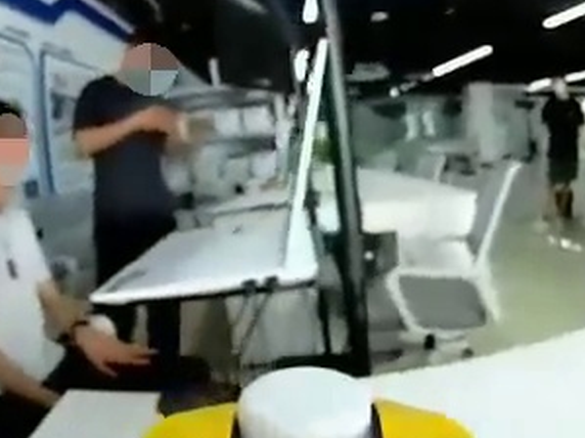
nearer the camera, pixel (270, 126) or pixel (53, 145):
Pixel (53, 145)
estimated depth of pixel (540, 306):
2.15 m
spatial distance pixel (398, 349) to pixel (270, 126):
3.43 m
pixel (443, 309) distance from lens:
1.33 m
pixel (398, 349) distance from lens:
1.70 m
